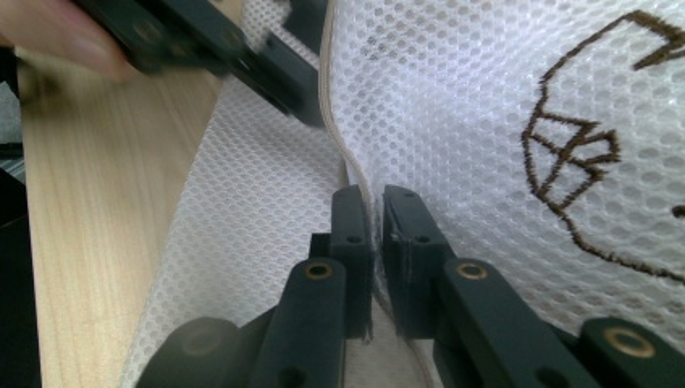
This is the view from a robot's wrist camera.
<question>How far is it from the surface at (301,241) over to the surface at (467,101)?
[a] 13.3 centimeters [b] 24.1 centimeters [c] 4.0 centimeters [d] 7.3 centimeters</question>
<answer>d</answer>
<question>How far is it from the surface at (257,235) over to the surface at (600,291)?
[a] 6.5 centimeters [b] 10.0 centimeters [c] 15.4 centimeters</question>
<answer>b</answer>
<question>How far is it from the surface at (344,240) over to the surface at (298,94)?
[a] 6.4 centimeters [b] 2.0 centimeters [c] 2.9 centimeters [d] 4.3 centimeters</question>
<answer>a</answer>
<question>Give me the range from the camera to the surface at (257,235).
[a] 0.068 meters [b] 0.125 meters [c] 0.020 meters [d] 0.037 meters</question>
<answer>b</answer>
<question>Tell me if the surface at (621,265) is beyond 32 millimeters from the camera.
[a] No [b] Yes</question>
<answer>b</answer>
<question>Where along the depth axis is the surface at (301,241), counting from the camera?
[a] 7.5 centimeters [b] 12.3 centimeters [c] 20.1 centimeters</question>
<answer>b</answer>
